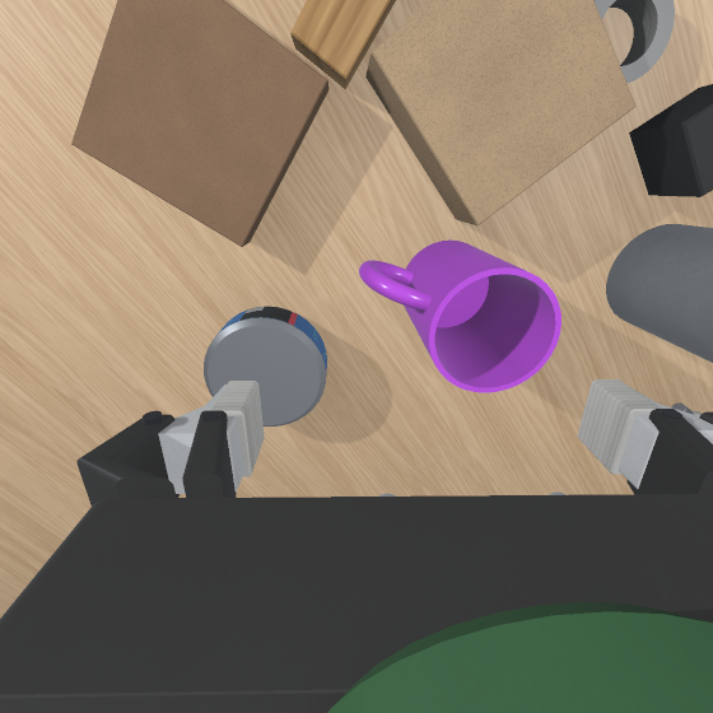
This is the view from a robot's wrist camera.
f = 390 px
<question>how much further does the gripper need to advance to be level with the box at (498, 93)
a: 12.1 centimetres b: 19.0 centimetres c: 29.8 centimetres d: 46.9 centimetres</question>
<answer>a: 12.1 centimetres</answer>
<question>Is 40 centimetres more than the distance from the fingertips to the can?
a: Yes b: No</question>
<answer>a: Yes</answer>
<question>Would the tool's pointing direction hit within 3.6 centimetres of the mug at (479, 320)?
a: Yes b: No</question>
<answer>b: No</answer>
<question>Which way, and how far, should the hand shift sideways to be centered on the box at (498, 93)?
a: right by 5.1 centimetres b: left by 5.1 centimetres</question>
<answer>a: right by 5.1 centimetres</answer>
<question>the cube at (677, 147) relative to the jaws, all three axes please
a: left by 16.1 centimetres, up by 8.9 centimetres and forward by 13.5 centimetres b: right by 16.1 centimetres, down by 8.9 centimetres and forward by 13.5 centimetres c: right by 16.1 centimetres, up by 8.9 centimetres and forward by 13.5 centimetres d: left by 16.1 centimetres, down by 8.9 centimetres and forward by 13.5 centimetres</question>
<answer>c: right by 16.1 centimetres, up by 8.9 centimetres and forward by 13.5 centimetres</answer>
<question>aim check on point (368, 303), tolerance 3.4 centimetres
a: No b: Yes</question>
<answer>b: Yes</answer>
